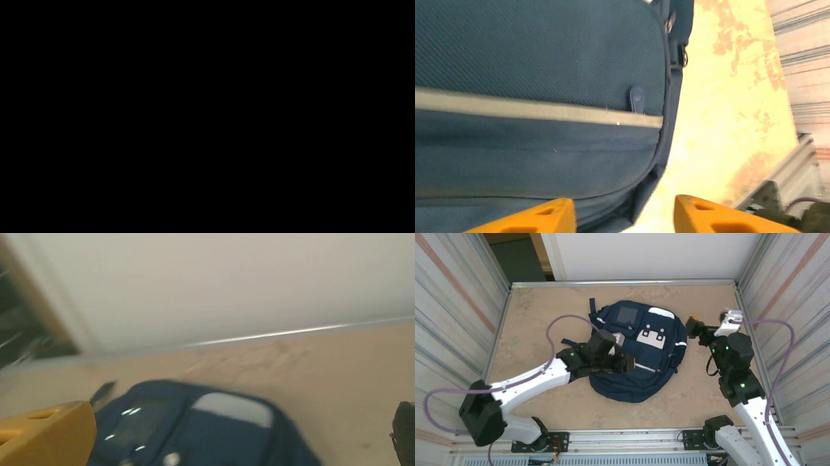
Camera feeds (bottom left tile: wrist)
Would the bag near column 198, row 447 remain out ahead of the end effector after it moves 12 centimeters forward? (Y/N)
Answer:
Y
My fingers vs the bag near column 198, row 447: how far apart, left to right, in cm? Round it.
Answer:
left: 6
